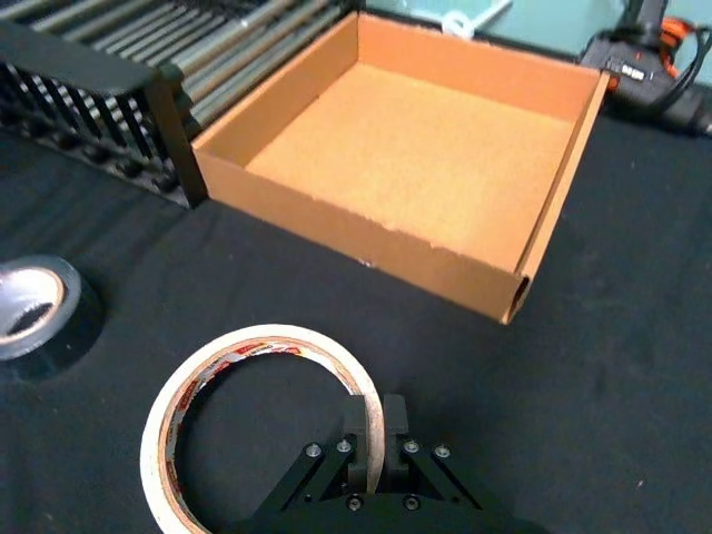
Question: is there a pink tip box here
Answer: No.

Question: Who is nearer to the camera, the spot at pixel x=692, y=65 or the white tape seen at x=261, y=417?
Answer: The white tape seen at x=261, y=417.

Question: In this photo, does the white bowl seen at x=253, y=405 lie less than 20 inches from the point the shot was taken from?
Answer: I can't find the white bowl in this picture.

Question: What's the distance from my viewpoint to the spot at pixel x=18, y=484?
Answer: 7.1 inches.

